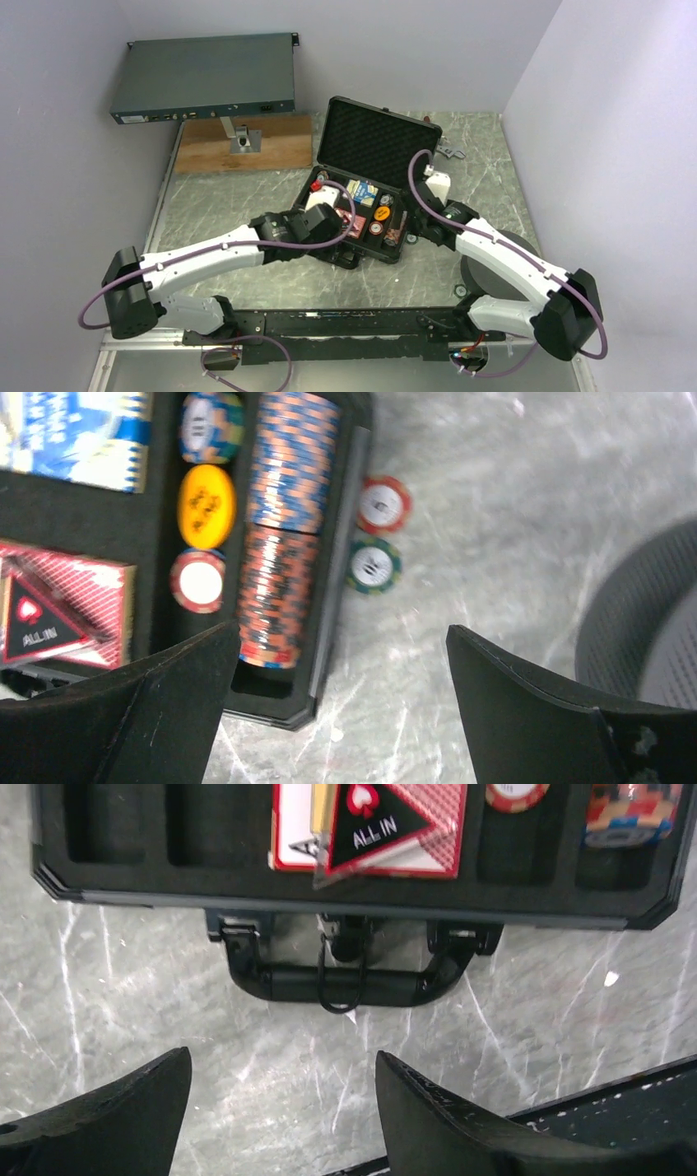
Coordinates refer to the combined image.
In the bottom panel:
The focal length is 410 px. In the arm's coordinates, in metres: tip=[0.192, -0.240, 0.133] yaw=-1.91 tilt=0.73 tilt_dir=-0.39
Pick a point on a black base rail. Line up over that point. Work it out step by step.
Black base rail: pixel (576, 1102)
Where the gripper would land: (282, 1007)
Error right in the image ≈ 0.212 m
Error up in the image ≈ -0.068 m
Image right, in the arm's axes = (cos(yaw), sin(yaw)) = (cos(-1.91), sin(-1.91)) = (-0.333, -0.943)
Image up, in the arm's axes = (-sin(yaw), cos(yaw)) = (0.943, -0.333)
Move = error right * image right + error up * image up = 0.212 * (-0.333, -0.943) + (-0.068) * (0.943, -0.333) = (-0.135, -0.177) m
New position = tip + move = (0.192, -0.240) + (-0.135, -0.177) = (0.057, -0.417) m
Length of the move = sqrt((-0.135)^2 + (-0.177)^2) = 0.223 m
Lined up already (within 0.02 m)? 0.223 >= 0.02, so no
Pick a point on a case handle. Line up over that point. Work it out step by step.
Case handle: pixel (342, 976)
Where the gripper would land: (282, 1007)
Error right in the image ≈ 0.038 m
Error up in the image ≈ 0.023 m
Image right, in the arm's axes = (cos(yaw), sin(yaw)) = (cos(-1.91), sin(-1.91)) = (-0.333, -0.943)
Image up, in the arm's axes = (-sin(yaw), cos(yaw)) = (0.943, -0.333)
Move = error right * image right + error up * image up = 0.038 * (-0.333, -0.943) + 0.023 * (0.943, -0.333) = (0.009, -0.043) m
New position = tip + move = (0.192, -0.240) + (0.009, -0.043) = (0.201, -0.283) m
Length of the move = sqrt(0.009^2 + (-0.043)^2) = 0.044 m
Lined up already (within 0.02 m)? 0.044 >= 0.02, so no
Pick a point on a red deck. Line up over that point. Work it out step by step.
Red deck: pixel (446, 843)
Where the gripper would land: (282, 1007)
Error right in the image ≈ 0.078 m
Error up in the image ≈ 0.090 m
Image right, in the arm's axes = (cos(yaw), sin(yaw)) = (cos(-1.91), sin(-1.91)) = (-0.333, -0.943)
Image up, in the arm's axes = (-sin(yaw), cos(yaw)) = (0.943, -0.333)
Move = error right * image right + error up * image up = 0.078 * (-0.333, -0.943) + 0.090 * (0.943, -0.333) = (0.059, -0.104) m
New position = tip + move = (0.192, -0.240) + (0.059, -0.104) = (0.251, -0.344) m
Length of the move = sqrt(0.059^2 + (-0.104)^2) = 0.120 m
Lined up already (within 0.02 m)? 0.120 >= 0.02, so no
